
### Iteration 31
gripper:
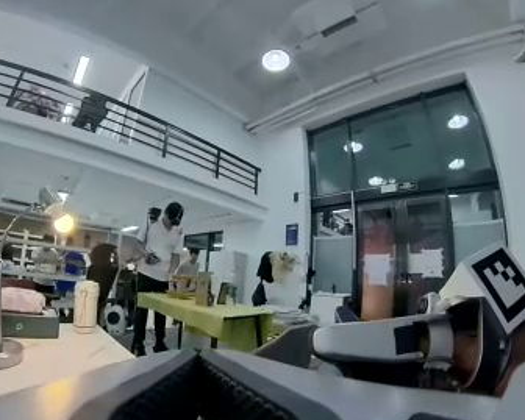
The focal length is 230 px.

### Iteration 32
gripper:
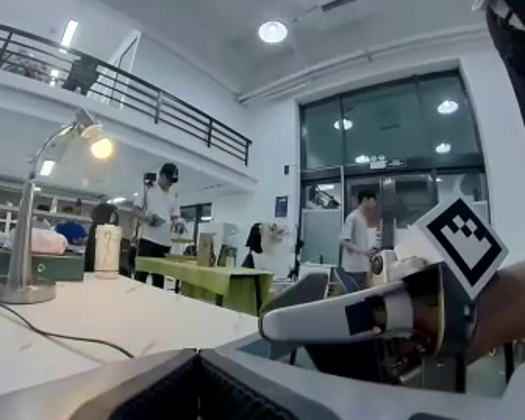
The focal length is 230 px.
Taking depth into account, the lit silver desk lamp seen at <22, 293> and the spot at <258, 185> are 516 cm apart.
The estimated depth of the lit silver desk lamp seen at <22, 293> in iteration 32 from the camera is 25 cm.
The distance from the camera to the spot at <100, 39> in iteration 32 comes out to 370 cm.
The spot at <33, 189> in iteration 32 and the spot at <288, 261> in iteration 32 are 445 cm apart.
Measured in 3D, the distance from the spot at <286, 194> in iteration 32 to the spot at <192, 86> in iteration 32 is 289 cm.
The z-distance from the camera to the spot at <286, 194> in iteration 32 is 497 cm.
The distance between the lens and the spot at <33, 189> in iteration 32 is 32 cm.
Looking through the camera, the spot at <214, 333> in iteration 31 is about 132 cm away.
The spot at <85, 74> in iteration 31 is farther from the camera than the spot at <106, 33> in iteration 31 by 98 cm.
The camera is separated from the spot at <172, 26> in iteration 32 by 376 cm.
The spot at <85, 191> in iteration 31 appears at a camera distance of 349 cm.
